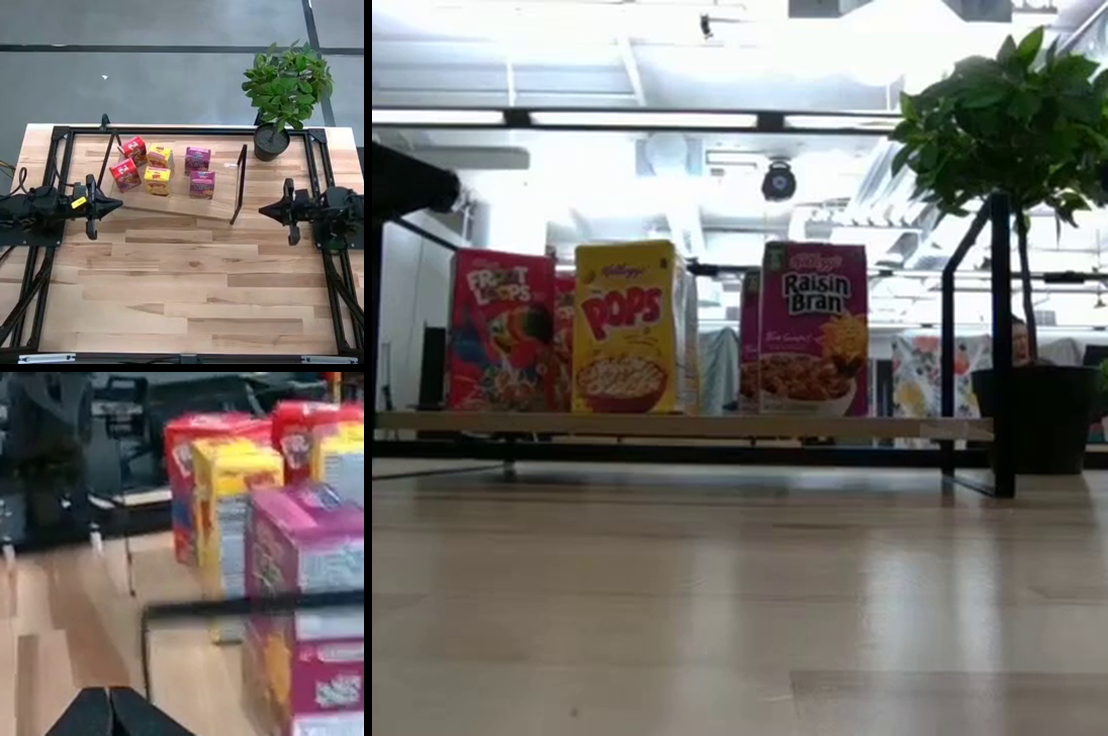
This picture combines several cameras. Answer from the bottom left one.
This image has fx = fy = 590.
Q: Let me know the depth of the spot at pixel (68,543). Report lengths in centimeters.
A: 73.0 cm from the camera.
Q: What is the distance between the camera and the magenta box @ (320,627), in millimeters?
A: Somewhere near 252 mm.
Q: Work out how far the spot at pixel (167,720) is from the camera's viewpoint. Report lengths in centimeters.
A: That's 8.9 cm.
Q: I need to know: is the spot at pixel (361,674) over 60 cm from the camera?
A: no
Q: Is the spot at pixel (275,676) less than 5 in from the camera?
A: no
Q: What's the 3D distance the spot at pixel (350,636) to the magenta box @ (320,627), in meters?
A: They're about 0.013 m apart.
